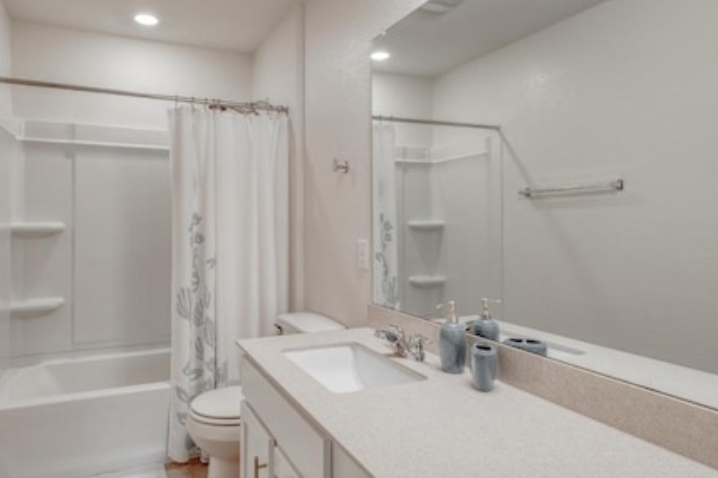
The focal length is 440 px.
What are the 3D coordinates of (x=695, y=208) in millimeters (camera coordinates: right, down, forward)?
(655, -62, 964)

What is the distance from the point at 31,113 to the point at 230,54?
4.67ft

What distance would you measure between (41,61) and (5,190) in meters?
0.91

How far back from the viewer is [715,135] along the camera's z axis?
0.93 m

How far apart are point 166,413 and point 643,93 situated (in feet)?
7.97

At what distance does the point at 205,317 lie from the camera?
2364 mm

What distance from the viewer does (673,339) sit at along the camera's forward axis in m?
1.02

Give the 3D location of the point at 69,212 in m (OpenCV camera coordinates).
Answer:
(-1.96, -0.18, 2.77)

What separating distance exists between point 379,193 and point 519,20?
0.80 meters

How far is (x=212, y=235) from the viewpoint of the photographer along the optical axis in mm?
2378

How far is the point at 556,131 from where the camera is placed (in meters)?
1.24

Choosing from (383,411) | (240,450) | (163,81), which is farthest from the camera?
(163,81)

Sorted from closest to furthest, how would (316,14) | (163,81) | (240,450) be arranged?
(240,450) < (316,14) < (163,81)

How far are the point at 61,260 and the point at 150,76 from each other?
1.41 m

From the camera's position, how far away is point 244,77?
3.26 metres

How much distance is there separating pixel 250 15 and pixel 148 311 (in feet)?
6.95

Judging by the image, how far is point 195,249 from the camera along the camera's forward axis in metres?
2.35

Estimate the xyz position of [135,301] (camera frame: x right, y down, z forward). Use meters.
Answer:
(-1.61, 0.44, 2.99)

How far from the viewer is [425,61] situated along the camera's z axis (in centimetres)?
164

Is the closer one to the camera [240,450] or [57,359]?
[240,450]

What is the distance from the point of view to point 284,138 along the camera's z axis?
2.58 m
